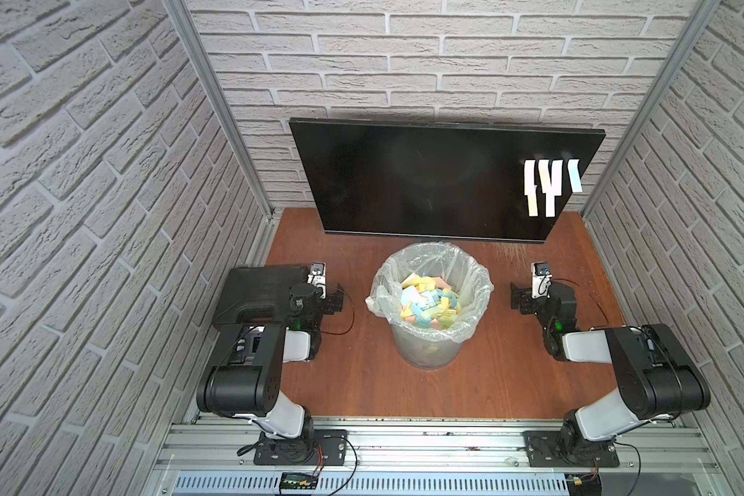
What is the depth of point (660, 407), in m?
0.453
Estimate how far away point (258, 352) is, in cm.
48.6
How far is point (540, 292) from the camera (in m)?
0.820
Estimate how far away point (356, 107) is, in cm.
96.0
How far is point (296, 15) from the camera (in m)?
0.781
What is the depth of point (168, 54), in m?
0.752
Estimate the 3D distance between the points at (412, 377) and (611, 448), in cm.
47.6
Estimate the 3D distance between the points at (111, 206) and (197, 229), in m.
0.259
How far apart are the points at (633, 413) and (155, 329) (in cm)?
90.6
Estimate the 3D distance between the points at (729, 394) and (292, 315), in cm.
94.8
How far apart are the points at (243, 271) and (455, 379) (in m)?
0.676
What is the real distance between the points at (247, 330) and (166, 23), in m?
0.729
